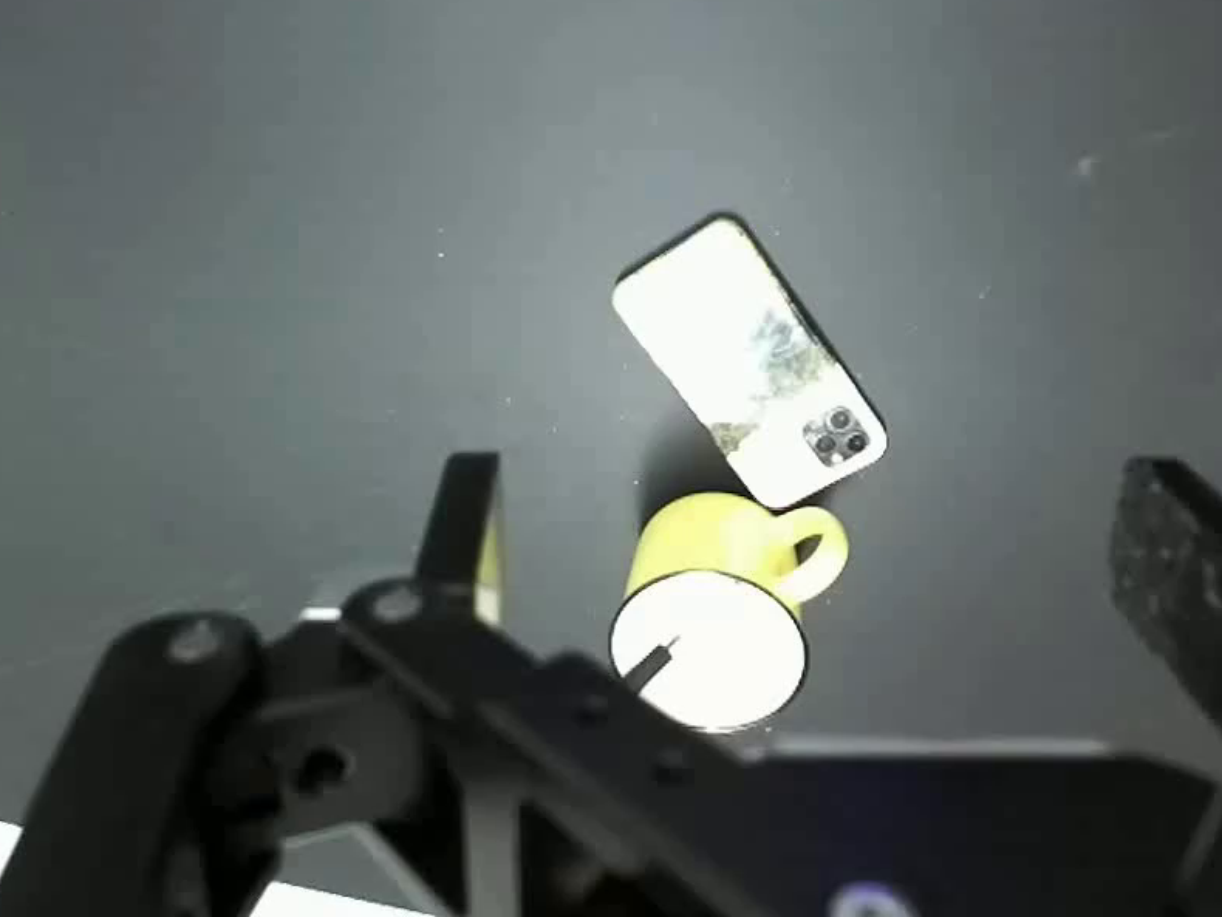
The scene depth at the phone seen at (x=709, y=311) is 557 millimeters.
The actual length of the phone seen at (x=709, y=311) is close to 150 millimeters.
Measured across, the phone seen at (x=709, y=311) comes to 73 millimeters.
